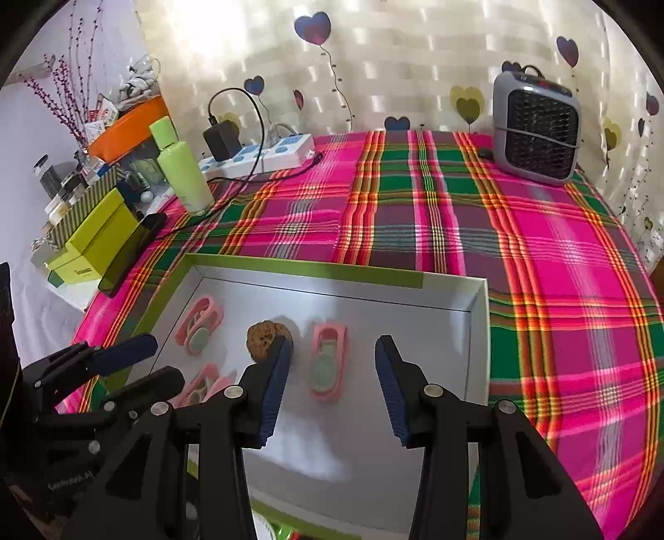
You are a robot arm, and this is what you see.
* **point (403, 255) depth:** 0.195 meters.
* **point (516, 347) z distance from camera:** 0.128 meters.
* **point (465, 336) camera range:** 0.141 meters.
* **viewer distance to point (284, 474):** 0.113 meters.
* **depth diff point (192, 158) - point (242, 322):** 0.093 meters.
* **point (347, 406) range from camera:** 0.134 meters.
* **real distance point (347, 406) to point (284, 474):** 0.058 meters.
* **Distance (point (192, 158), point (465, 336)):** 0.363 meters.
